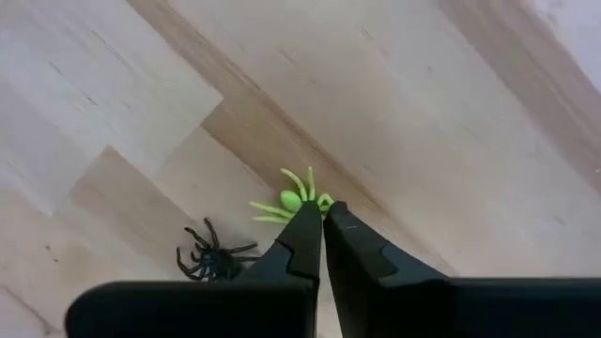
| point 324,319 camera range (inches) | 5 |
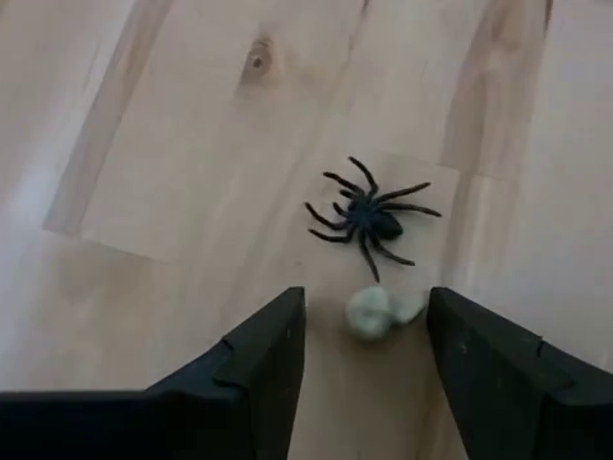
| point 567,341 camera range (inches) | 4 |
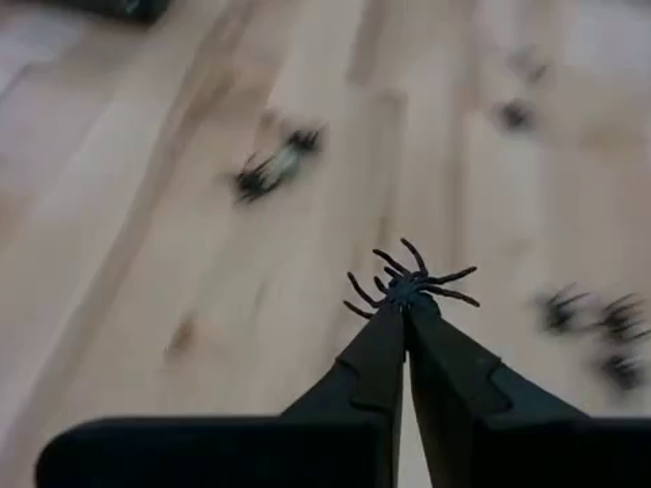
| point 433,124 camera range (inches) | 12 |
